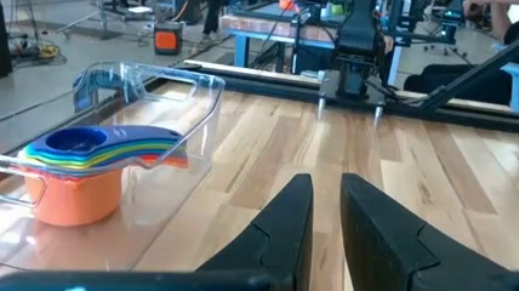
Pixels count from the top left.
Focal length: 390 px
How far left or right of the fingertips is the basket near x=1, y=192? Report lengths in m.

Left: 0.307 m

What's the distance to the basket from the camera position? Report lengths in m.

Roughly 0.393 m

